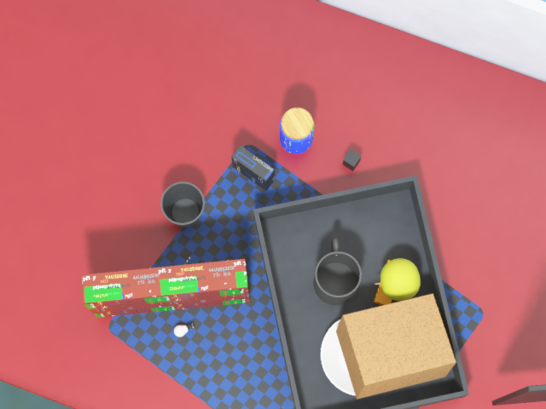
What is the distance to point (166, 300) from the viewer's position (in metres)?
2.392

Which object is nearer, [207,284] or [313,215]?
[207,284]

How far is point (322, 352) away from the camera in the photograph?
8.139 ft

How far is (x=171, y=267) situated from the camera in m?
2.342

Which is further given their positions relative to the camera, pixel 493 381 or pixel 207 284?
pixel 493 381

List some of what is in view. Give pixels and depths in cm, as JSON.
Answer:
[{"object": "block", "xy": [351, 160], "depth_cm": 254.2}, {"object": "jar", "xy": [296, 130], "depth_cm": 247.3}]

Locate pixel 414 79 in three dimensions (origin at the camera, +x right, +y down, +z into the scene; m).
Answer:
(0.265, -0.235, 2.611)

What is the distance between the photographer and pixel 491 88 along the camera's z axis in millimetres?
2608

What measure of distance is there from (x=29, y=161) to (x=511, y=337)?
3.091ft

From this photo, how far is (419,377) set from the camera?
240.3cm

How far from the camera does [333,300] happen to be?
2458mm

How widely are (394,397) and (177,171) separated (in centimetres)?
57.4

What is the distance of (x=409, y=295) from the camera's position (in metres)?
2.451

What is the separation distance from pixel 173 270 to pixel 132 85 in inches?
17.32

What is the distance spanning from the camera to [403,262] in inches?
96.69

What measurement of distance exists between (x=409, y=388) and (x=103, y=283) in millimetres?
585

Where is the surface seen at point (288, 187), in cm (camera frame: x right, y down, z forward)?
(2.9, -3.1, 256.9)
